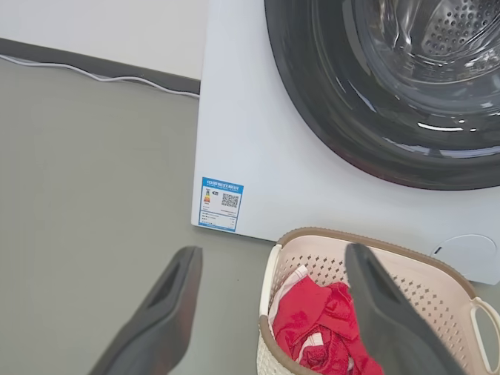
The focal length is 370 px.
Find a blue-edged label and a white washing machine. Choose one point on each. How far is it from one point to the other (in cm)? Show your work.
Blue-edged label: at (222, 193), depth ≈ 57.8 cm
White washing machine: at (439, 78), depth ≈ 46.5 cm
Offset in the image plane ≈ 32.7 cm
Depth offset = 57.8 − 46.5 = 11.3 cm
Distance = √(offset in the image plane² + depth offset²) = √(32.7² + 11.3²) = 34.6 cm
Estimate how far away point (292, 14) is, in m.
0.397
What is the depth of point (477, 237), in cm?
59.5
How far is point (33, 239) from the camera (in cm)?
54.4
